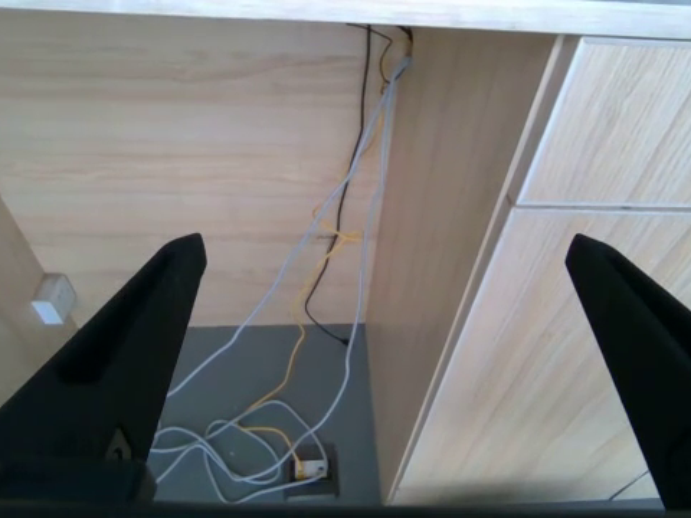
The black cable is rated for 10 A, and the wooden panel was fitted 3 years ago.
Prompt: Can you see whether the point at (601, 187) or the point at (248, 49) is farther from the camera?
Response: the point at (248, 49)

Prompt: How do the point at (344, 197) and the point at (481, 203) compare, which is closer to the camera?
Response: the point at (481, 203)

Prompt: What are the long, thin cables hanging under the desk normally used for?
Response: They are normally used to carry power or data between devices.

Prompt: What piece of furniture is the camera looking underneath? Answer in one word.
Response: Desk

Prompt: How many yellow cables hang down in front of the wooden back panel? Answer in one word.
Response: One

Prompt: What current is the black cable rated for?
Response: The black cable is rated for 10 A.

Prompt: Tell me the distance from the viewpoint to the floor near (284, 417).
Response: 1027 mm

